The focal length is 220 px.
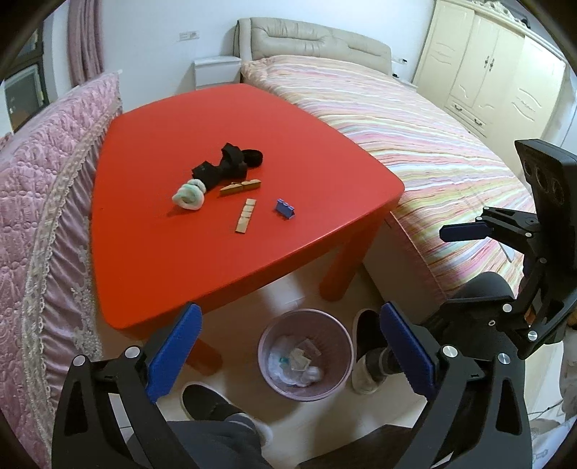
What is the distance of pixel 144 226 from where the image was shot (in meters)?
0.249

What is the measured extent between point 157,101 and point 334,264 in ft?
2.644

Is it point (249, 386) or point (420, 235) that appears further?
point (249, 386)

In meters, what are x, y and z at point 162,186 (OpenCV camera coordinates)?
(-0.201, -0.090, 0.296)

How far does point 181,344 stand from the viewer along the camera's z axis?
0.275 feet

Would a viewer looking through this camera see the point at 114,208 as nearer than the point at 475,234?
No

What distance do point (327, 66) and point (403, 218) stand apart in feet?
4.979

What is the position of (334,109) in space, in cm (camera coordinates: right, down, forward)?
(16.6, -52.0, 72.8)

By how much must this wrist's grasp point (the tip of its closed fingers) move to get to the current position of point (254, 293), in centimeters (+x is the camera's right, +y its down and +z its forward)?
(-12.2, 12.5, 58.4)

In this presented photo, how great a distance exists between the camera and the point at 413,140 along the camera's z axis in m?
0.693

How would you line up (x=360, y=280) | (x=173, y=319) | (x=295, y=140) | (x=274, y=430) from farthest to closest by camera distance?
1. (x=360, y=280)
2. (x=274, y=430)
3. (x=295, y=140)
4. (x=173, y=319)

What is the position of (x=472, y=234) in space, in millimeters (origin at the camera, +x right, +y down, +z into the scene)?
(183, -10, 169)

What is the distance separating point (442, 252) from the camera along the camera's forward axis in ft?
1.319

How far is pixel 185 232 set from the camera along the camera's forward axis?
25.2 centimetres

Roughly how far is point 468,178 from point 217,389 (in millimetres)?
1136

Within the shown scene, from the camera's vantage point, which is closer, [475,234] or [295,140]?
[475,234]

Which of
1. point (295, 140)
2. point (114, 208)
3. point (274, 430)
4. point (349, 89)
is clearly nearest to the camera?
point (114, 208)

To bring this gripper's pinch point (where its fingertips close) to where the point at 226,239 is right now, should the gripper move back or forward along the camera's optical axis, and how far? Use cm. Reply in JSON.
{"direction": "forward", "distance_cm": 12.4}

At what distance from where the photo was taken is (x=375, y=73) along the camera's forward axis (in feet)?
4.873

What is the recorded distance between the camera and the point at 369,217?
0.324 m

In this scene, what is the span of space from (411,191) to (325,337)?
43.4 centimetres

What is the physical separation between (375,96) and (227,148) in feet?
4.072

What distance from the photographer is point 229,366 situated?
0.565 metres

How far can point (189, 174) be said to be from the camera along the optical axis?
318 mm

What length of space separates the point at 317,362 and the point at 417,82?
341.1 centimetres

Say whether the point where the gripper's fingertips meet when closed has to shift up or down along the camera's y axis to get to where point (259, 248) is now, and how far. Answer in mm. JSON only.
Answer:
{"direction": "up", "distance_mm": 31}

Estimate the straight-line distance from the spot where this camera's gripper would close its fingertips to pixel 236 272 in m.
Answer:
0.118
